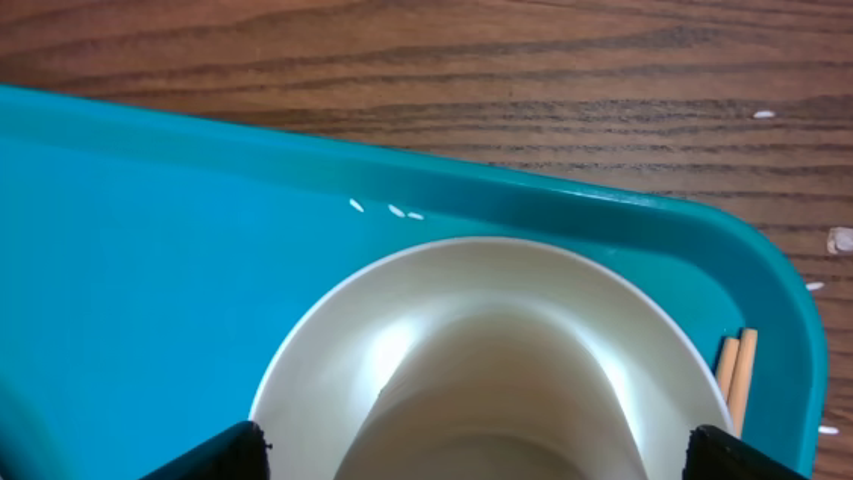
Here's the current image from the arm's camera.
Q: How far should you strafe to line up with the teal tray @ 181,229? Round it.
A: Looks like 11 cm to the left.
Q: Please estimate how far the teal tray @ 181,229 lies ahead of the gripper tips along its pointing axis. Round it.
A: Approx. 9 cm.
Q: According to the camera on the gripper, do we move up or down to point at the teal tray @ 181,229?
A: Up, as the camera sees it.
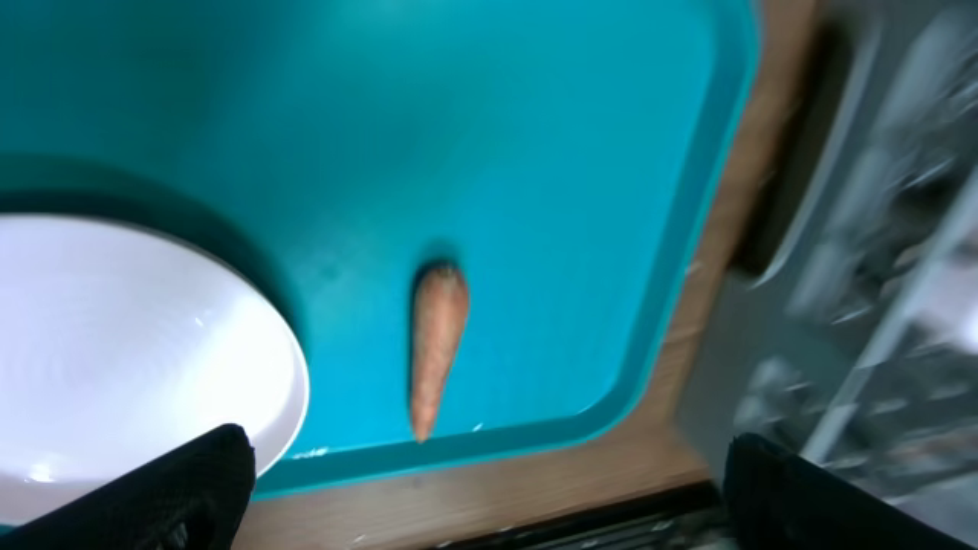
Q: How far should you strafe to line up with the pale plate @ 150,353? Round it.
A: Looks like 16 cm to the left.
Q: Please estimate how far the pale plate @ 150,353 lies ahead of the gripper tips along its pointing axis. Round it.
A: Approx. 12 cm.
Q: According to the camera on the gripper, do we move up or down to point at the teal tray @ 347,138?
A: Up, as the camera sees it.
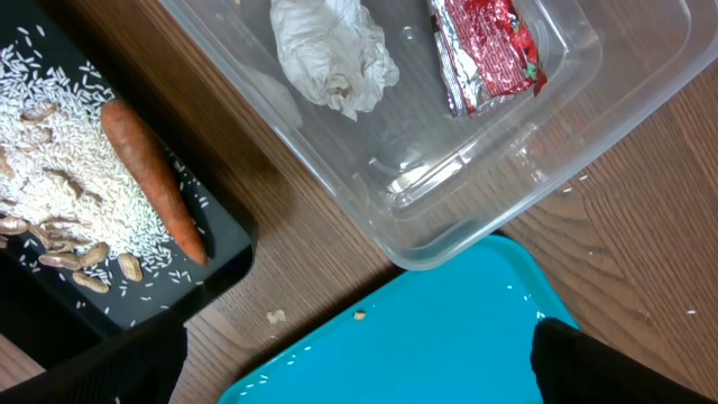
Q: How far should you strafe to line up with the black tray @ 43,297? Round it.
A: Looks like 25 cm to the left.
Q: Please estimate how far the carrot @ 136,146 lies ahead of the gripper tips along its pointing axis. Round it.
A: Approx. 16 cm.
Q: According to the camera on the gripper, do we move up or down to point at the white tissue @ 340,67?
A: Up, as the camera sees it.
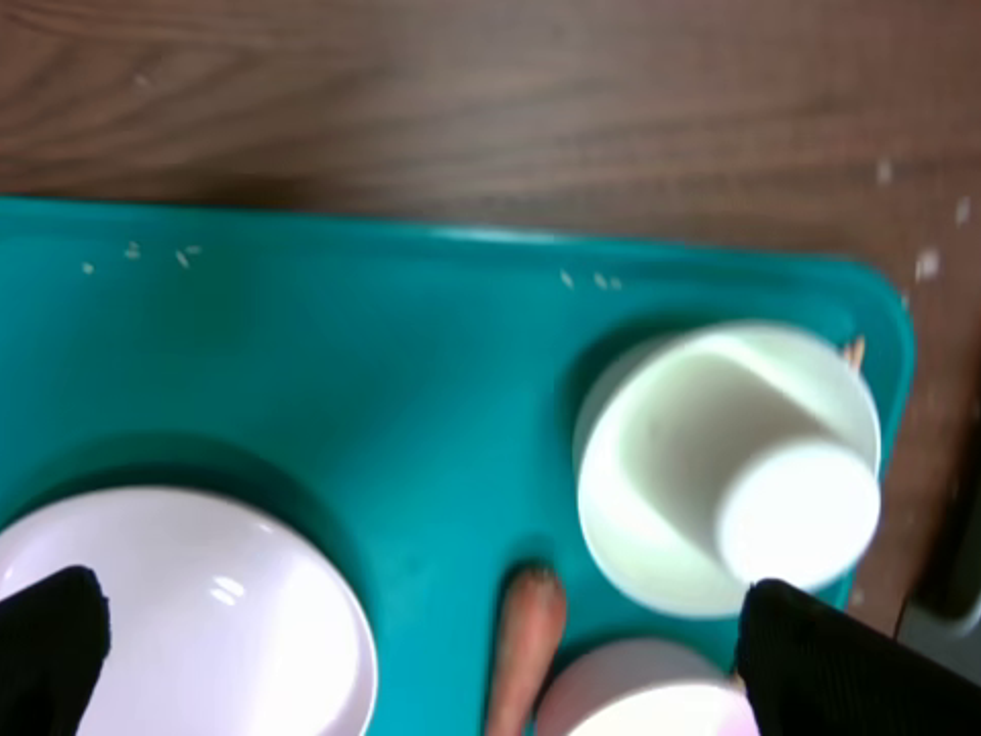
Q: How far should you strafe to line up with the teal tray @ 334,371? Round it.
A: Looks like 4 cm to the left.
Q: Please estimate how far the teal tray @ 334,371 lies ahead of the gripper tips along its pointing axis. Round it.
A: Approx. 18 cm.
